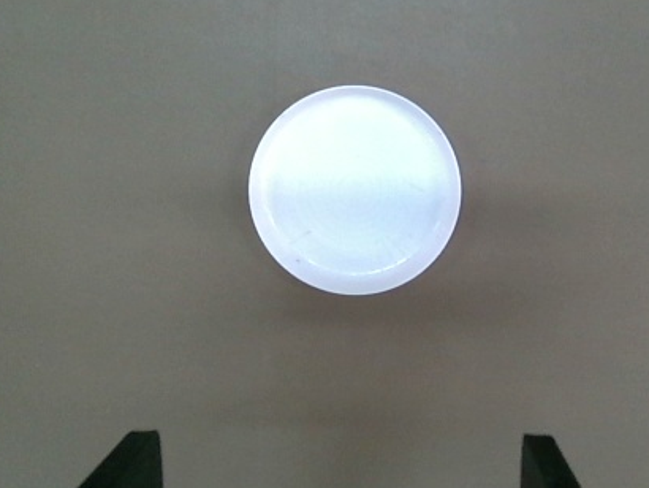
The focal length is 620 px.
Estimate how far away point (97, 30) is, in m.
0.513
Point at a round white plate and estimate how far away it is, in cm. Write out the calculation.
Pixel: (355, 187)
Edge pixels: (249, 190), (459, 190)
Apparent size = 459 - 249 = 210 px
Real size ≈ 18.3 cm
Depth = focal length × real size / apparent size = 620 × 18.3 / 210 = 54.0 cm
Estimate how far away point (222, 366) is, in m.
0.581
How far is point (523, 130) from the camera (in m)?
0.542
